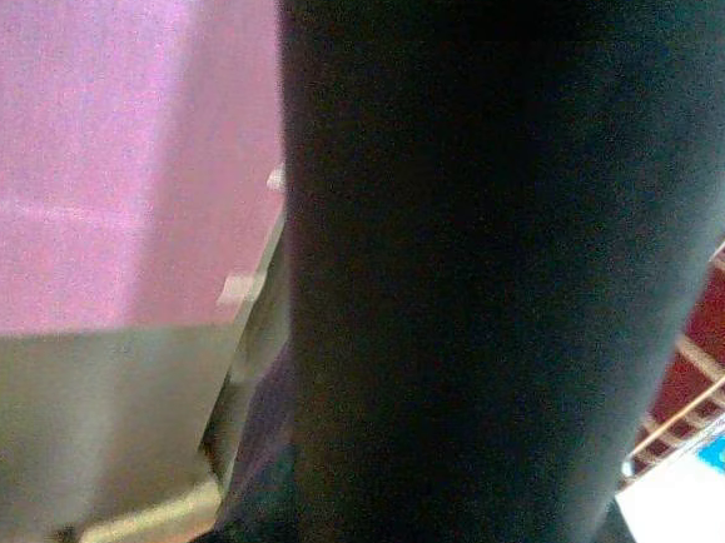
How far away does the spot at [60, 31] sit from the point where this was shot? 293 millimeters
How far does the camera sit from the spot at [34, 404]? 469 millimeters
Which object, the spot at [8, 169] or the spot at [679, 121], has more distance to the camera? the spot at [8, 169]
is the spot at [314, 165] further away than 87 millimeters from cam no
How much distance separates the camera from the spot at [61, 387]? 471 millimeters
